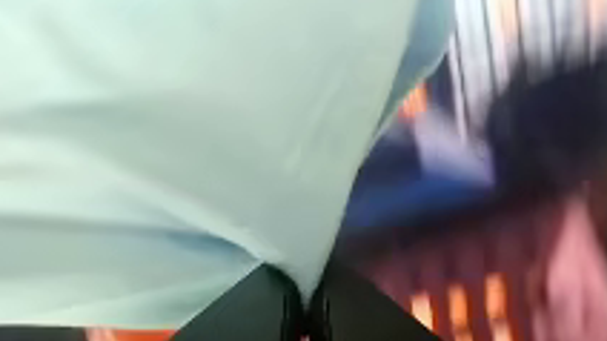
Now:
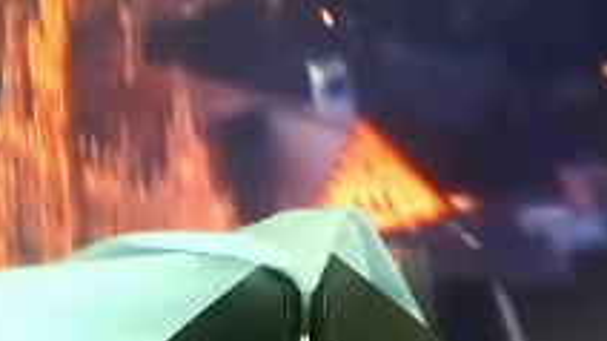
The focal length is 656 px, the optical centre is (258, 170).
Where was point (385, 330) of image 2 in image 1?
on the gripper
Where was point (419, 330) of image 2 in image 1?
on the gripper
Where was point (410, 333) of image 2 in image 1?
on the gripper
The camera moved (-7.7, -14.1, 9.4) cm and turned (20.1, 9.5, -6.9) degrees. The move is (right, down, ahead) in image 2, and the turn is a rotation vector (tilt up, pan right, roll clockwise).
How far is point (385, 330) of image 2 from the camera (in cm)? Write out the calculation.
Same point in image 1: it moves with the camera, so can't triangulate
Depth by eye ≈ 11.6 cm
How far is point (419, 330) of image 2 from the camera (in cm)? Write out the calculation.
Same point in image 1: it moves with the camera, so can't triangulate
Depth by eye ≈ 11.5 cm
